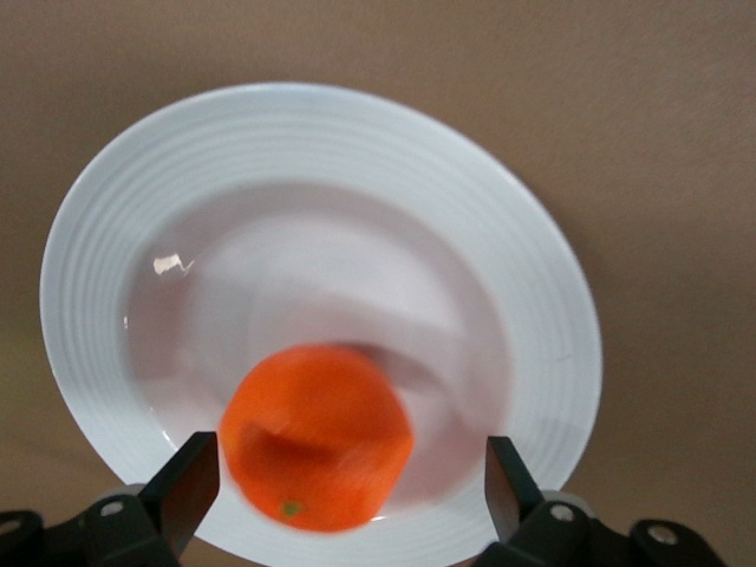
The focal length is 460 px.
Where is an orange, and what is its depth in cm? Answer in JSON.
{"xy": [317, 436], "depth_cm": 15.0}
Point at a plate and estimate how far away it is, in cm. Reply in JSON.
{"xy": [520, 285], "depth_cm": 15.5}
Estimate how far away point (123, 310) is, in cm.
18.5
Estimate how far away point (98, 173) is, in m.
0.15
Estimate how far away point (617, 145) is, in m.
0.16
